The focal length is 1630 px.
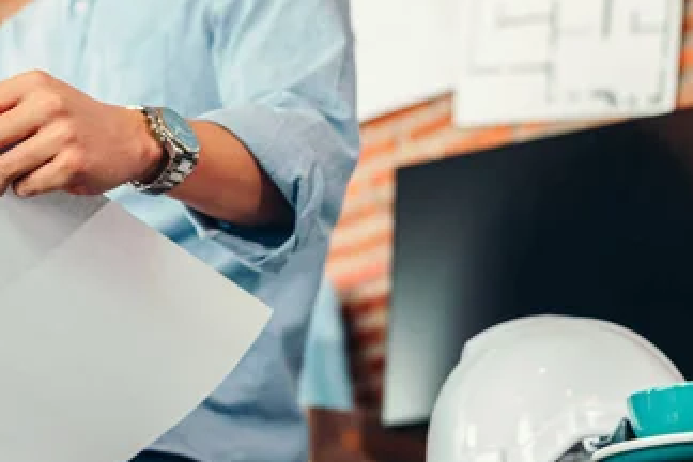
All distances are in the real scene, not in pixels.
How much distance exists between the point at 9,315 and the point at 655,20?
1833 millimetres

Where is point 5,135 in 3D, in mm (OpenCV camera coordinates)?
(-180, -50, 854)

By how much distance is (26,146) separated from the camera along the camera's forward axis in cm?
86

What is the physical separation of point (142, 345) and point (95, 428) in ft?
0.30

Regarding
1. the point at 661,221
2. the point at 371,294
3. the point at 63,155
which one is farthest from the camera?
the point at 371,294

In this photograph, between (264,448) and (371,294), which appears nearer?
(264,448)

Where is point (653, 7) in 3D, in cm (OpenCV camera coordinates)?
(49, -36, 263)

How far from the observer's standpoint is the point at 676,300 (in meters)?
2.19

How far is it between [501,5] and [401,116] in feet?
1.02

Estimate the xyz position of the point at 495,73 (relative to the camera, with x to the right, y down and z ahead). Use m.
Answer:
(0.26, -0.27, 2.82)

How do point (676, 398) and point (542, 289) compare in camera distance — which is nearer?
point (676, 398)

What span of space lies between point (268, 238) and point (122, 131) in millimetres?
183

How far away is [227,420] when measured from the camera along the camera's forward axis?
1.20 meters

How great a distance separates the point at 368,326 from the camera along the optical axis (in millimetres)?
2994

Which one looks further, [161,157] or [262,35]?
[262,35]

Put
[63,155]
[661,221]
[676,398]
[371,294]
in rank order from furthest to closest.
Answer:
[371,294], [661,221], [676,398], [63,155]

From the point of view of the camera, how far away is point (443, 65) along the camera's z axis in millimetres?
2930

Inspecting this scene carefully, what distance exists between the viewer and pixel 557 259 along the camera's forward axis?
235cm

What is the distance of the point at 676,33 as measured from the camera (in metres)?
2.60

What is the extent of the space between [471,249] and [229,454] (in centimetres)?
131

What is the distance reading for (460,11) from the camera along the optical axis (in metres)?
2.90

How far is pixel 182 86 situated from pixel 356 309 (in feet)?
5.88

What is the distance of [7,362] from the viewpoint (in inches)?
39.2
